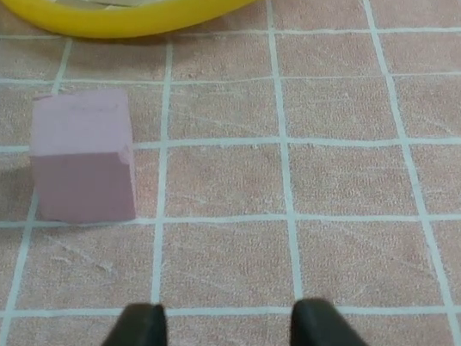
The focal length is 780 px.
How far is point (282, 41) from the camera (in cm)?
36.2
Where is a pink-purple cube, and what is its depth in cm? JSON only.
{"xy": [80, 140], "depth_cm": 26.5}
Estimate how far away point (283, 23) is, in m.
0.373
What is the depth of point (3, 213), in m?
0.290
